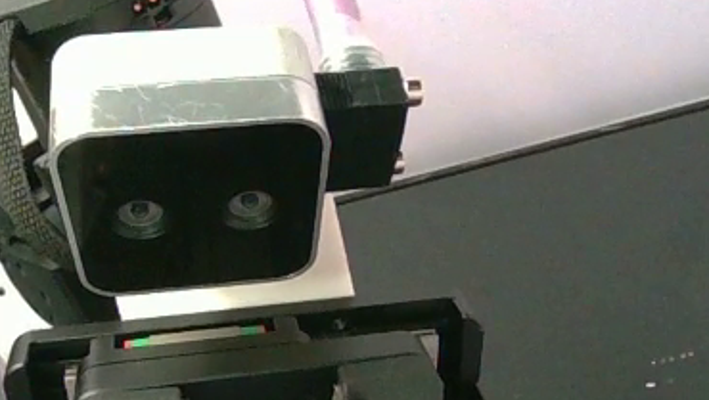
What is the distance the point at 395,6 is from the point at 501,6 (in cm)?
9.9

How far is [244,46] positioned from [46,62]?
103mm

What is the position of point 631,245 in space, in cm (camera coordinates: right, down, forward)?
(22.0, 3.8, 67.6)

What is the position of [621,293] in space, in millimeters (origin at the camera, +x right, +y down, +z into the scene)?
(201, 72, 636)

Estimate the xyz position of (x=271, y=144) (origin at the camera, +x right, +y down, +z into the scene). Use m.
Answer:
(-0.013, -0.008, 0.129)

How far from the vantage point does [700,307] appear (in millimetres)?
616

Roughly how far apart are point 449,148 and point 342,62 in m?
0.684

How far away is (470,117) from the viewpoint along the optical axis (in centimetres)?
81.9

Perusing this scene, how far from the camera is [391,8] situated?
733 millimetres

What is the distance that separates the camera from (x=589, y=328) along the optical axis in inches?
24.07

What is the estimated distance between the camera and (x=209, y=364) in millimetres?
159

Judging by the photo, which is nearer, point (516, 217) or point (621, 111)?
point (516, 217)

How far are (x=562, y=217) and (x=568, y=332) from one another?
0.432 feet

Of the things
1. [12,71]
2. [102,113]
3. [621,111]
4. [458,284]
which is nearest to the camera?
[102,113]

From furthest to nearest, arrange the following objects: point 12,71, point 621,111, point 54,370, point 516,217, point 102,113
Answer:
point 621,111, point 516,217, point 12,71, point 54,370, point 102,113

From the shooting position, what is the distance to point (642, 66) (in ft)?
2.763

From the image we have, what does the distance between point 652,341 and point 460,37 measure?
1.056ft

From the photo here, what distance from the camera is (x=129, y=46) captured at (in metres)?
0.132

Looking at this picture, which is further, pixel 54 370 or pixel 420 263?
pixel 420 263

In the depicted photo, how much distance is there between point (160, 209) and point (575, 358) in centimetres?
50.6

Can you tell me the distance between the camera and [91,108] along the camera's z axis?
123 mm

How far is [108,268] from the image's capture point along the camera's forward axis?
5.66 inches
